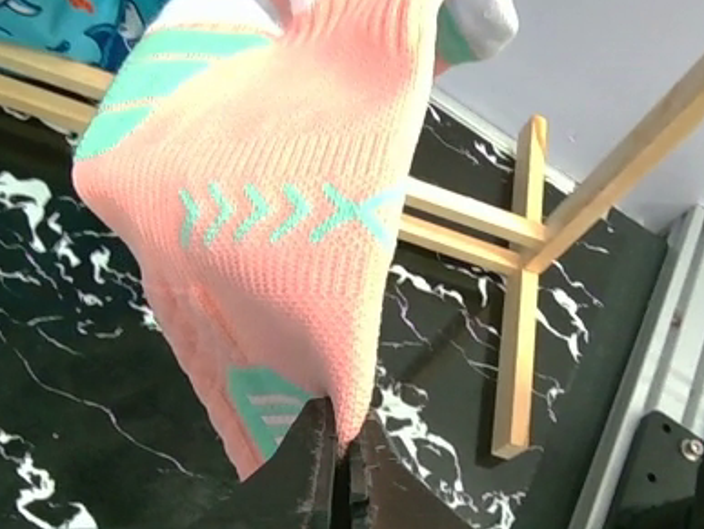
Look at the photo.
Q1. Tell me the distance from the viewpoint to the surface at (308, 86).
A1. 15.5 cm

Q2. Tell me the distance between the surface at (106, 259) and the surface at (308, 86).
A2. 29.3 cm

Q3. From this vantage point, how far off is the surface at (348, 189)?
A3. 13.2 cm

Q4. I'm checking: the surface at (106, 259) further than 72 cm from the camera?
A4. no

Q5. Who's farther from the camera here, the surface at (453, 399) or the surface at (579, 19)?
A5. the surface at (579, 19)

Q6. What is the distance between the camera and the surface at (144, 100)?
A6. 17.3 cm

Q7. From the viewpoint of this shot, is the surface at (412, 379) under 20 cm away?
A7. no

